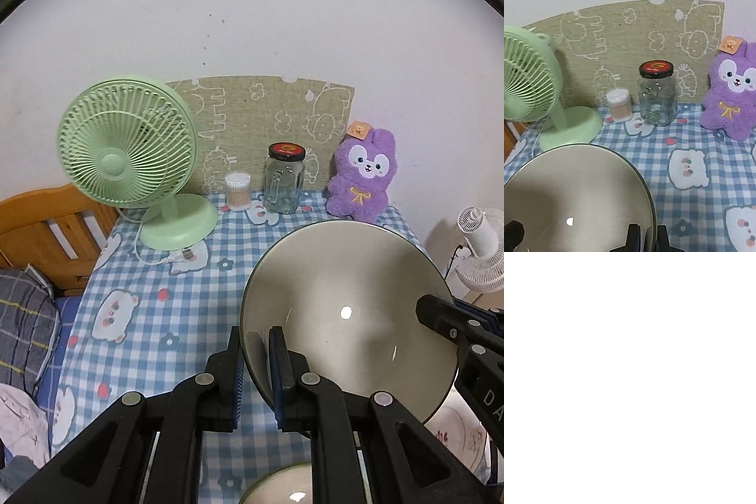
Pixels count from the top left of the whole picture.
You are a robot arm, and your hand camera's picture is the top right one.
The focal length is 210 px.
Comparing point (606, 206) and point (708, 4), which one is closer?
point (606, 206)

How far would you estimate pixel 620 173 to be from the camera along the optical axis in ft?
0.460

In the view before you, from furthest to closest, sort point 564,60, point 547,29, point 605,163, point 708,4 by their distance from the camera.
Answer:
point 564,60 → point 547,29 → point 708,4 → point 605,163

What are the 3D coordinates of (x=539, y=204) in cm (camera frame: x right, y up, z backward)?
(-7.6, -6.0, -15.6)

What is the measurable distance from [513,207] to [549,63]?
24.8cm

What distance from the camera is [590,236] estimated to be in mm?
151

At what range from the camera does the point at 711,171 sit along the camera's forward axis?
1.248 feet

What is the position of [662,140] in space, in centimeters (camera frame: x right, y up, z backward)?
(7.2, -3.2, -46.6)

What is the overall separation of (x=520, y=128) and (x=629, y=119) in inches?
15.15

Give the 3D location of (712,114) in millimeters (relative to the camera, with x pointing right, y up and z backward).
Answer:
(177, 30, -441)

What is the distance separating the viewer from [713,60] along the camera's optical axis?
444 millimetres

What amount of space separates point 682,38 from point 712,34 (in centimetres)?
6.7

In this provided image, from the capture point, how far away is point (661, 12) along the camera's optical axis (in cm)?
42.3

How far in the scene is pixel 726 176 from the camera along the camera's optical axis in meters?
0.368

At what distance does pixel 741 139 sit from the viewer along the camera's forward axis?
0.428m

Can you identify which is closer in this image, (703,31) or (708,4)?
(708,4)

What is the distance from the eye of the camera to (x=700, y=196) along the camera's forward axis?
34.3 cm

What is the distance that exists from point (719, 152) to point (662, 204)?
16.5 centimetres

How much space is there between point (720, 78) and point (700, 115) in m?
0.127

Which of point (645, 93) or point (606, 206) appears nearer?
point (606, 206)

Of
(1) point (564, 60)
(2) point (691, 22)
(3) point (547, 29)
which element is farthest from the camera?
(1) point (564, 60)

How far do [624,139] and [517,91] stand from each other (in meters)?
0.258

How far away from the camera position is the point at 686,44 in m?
0.460
